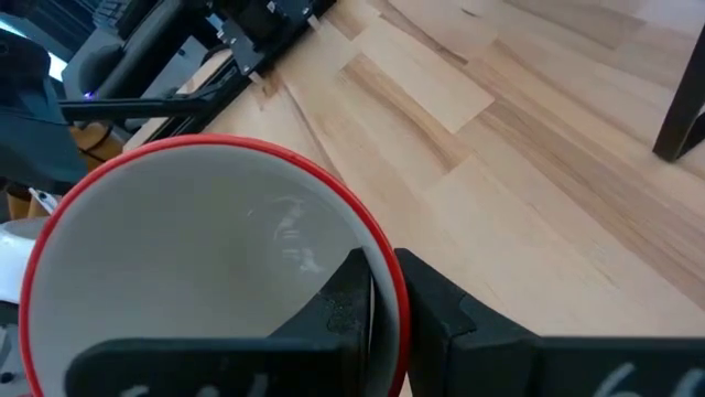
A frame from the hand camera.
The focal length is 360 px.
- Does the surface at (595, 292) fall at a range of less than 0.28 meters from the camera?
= yes
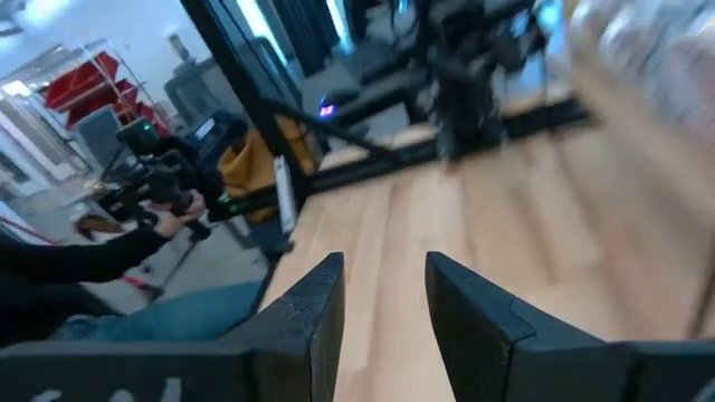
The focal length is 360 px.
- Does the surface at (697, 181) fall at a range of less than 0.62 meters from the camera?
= yes
